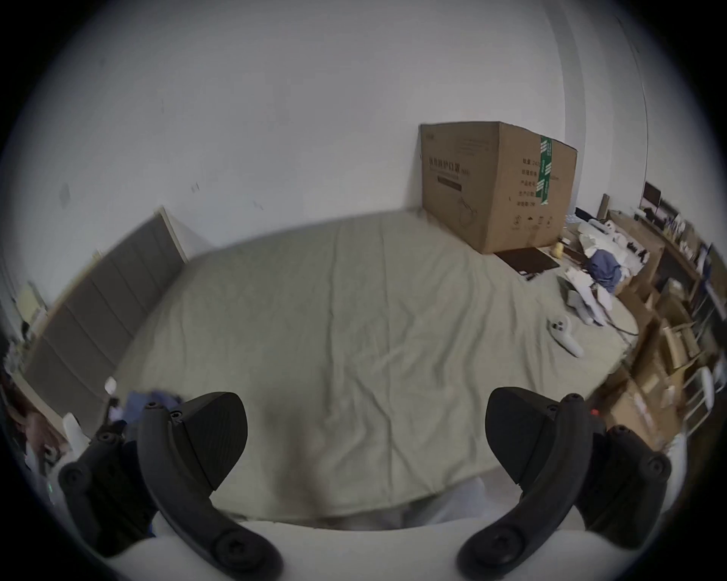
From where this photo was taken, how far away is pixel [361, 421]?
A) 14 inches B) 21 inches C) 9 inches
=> A)
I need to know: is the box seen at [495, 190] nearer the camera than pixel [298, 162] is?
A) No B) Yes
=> B)
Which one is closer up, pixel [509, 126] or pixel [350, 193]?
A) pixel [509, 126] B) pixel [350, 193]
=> A)
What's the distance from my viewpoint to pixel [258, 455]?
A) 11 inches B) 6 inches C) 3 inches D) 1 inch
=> A)
